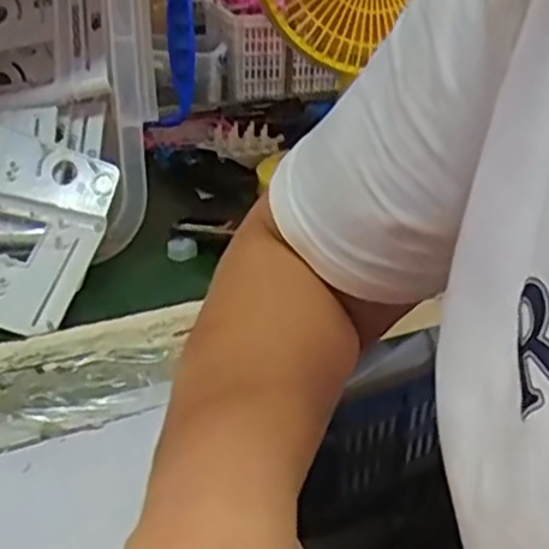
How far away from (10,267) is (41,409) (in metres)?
0.165

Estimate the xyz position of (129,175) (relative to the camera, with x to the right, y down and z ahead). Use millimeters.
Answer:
(-119, -81, 639)

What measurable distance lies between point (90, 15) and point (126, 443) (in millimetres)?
396

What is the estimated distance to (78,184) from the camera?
0.659 metres

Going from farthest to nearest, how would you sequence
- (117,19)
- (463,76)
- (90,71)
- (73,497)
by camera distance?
(90,71) > (117,19) > (73,497) > (463,76)

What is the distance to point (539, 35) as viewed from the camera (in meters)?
0.257

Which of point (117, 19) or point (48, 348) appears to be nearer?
point (48, 348)

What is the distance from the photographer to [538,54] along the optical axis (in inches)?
10.17

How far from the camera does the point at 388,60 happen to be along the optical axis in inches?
12.96

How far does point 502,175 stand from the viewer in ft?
0.885

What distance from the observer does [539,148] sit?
256mm

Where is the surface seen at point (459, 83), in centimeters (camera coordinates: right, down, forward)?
(6.8, -7.0, 28.8)

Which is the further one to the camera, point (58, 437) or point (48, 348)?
point (48, 348)

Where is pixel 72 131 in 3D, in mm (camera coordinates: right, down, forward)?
(-176, -125, 682)

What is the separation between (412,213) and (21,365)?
11.88 inches

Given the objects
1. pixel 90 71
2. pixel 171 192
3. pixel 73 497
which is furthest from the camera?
pixel 171 192

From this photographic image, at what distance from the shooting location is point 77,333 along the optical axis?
54.7 centimetres

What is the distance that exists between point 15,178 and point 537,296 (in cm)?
52.6

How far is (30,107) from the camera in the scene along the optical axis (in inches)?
26.36

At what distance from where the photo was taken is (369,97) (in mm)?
341

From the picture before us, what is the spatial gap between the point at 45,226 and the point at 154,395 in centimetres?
21.7

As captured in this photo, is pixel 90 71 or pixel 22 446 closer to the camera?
pixel 22 446
